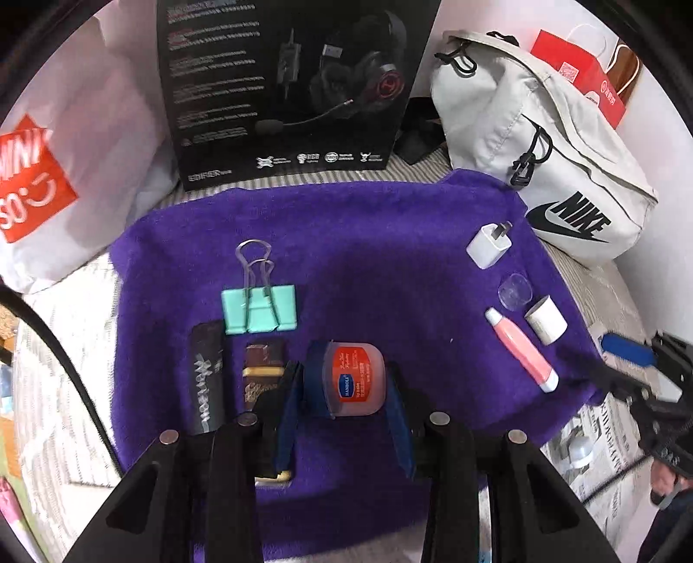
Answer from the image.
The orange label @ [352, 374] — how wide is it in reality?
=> 16 mm
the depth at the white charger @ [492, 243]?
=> 186 mm
